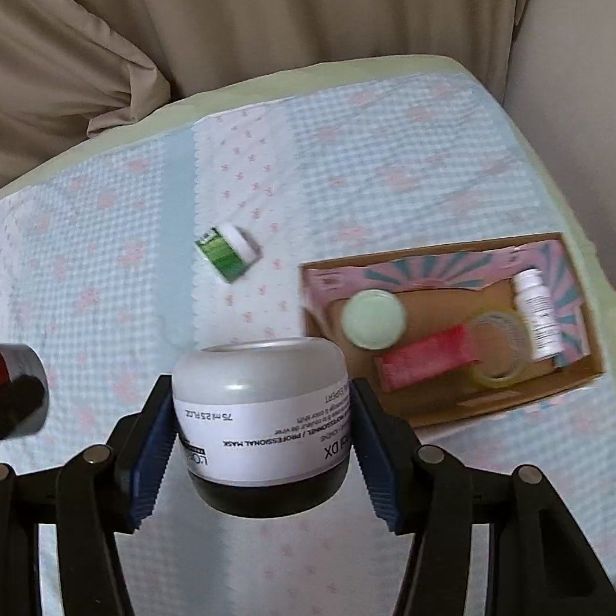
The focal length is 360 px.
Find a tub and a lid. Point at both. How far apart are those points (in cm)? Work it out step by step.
Tub: at (228, 252), depth: about 44.0 cm
Lid: at (375, 319), depth: about 36.9 cm
Offset across the image: about 18.1 cm
Depth offset = 44.0 - 36.9 = 7.1 cm
Total distance = sqrt(offset across the image^2 + depth offset^2) = sqrt(18.1^2 + 7.1^2) = 19.4 cm
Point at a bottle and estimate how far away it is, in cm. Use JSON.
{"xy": [539, 314], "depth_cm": 31.3}
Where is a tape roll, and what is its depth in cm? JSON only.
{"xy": [497, 347], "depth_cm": 34.9}
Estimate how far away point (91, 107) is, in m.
0.70
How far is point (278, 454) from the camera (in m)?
0.09
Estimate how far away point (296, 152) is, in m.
0.54
